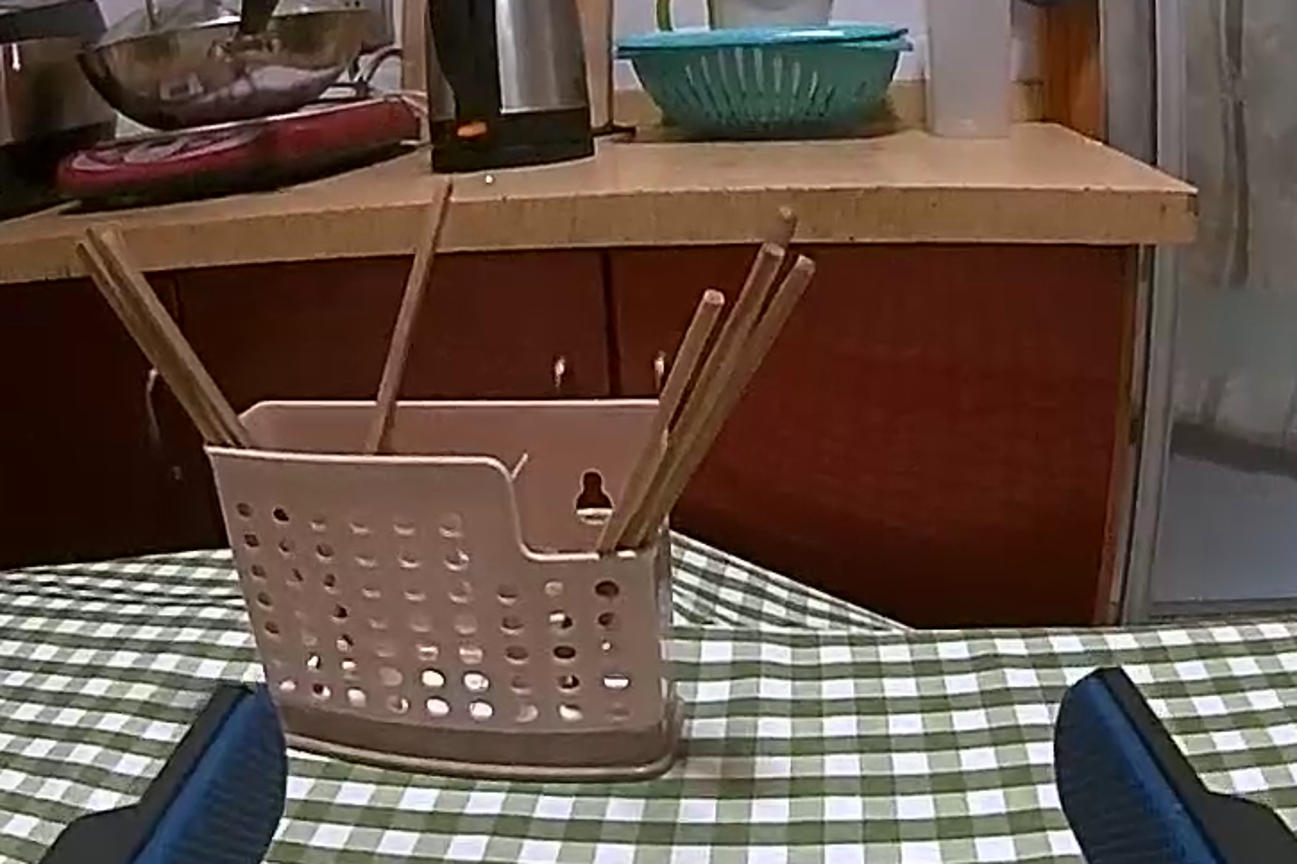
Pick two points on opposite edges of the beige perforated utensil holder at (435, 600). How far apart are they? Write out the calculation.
True size ≈ 15.7 cm
Edge pixels: (441, 404), (443, 770)
Apparent size = √((443 - 441)² + (770 - 404)²) = 366 px
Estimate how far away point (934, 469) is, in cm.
77.9
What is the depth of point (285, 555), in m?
0.43
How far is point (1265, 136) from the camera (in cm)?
141.0
